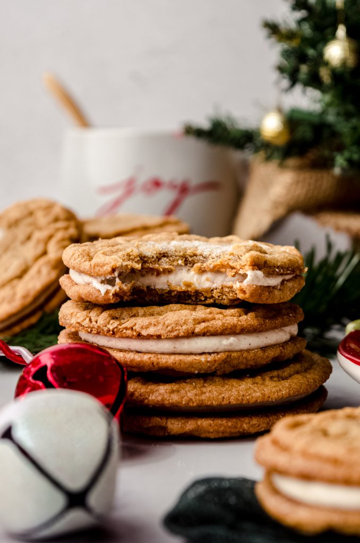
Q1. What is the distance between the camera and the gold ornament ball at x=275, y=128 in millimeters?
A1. 513

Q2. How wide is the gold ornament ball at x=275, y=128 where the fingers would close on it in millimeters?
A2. 19

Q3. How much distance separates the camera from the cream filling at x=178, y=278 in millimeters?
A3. 301

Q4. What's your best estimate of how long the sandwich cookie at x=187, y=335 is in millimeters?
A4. 73

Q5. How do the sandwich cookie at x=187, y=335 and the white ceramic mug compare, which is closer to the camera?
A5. sandwich cookie

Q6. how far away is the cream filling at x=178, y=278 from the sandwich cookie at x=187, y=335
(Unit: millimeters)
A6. 24

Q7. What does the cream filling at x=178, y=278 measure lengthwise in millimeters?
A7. 69

